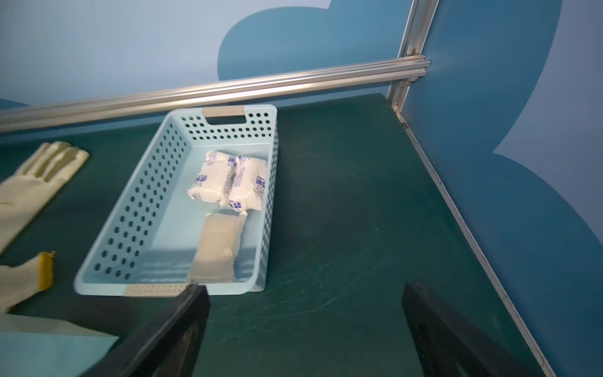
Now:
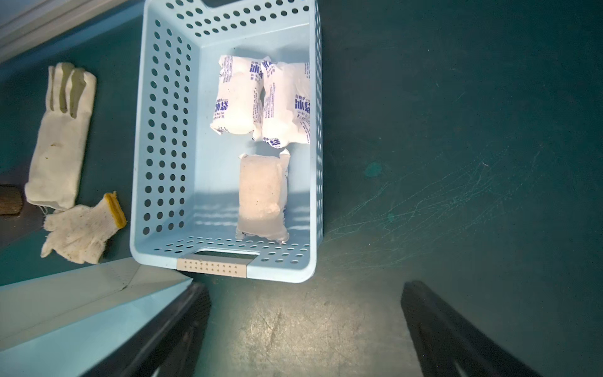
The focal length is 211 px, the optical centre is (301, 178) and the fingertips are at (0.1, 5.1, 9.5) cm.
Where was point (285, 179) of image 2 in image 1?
[240, 234]
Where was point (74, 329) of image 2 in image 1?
out of view
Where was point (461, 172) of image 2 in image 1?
[363, 234]
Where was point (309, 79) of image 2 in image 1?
[267, 169]
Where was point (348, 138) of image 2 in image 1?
[291, 210]
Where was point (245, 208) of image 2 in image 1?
[201, 252]
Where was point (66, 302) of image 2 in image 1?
out of view
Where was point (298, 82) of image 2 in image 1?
[260, 169]
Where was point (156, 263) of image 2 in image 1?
[102, 291]
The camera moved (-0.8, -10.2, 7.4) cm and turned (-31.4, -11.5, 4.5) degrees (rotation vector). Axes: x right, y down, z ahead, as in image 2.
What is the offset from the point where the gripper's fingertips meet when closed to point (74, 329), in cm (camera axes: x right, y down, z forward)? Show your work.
Same point in image 1: out of view, so can't triangulate
Depth: about 18.5 cm
Right of the camera: about -19.8 cm
Down from the camera: about 12.3 cm
Offset = (right, down, depth) - fingertips = (-19.8, 12.3, 18.5) - (0.1, 5.1, 9.5) = (-19.9, 7.2, 9.0) cm
Between the fingers? no
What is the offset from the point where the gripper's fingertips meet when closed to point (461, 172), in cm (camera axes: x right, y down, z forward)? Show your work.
Same point in image 1: (363, 234)
Lens distortion: small, but non-square pixels can throw off triangulation
Depth: about 22.4 cm
Right of the camera = (x - centre x) * depth / focal length = (461 - 301) * 22.4 / 211 = 17.0 cm
Down from the camera = (y - centre y) * depth / focal length = (172 - 178) * 22.4 / 211 = -0.6 cm
Offset = (right, down, depth) - fingertips = (17.0, -0.6, 22.4) - (0.1, 5.1, 9.5) = (16.9, -5.7, 12.9) cm
Between the fingers? no
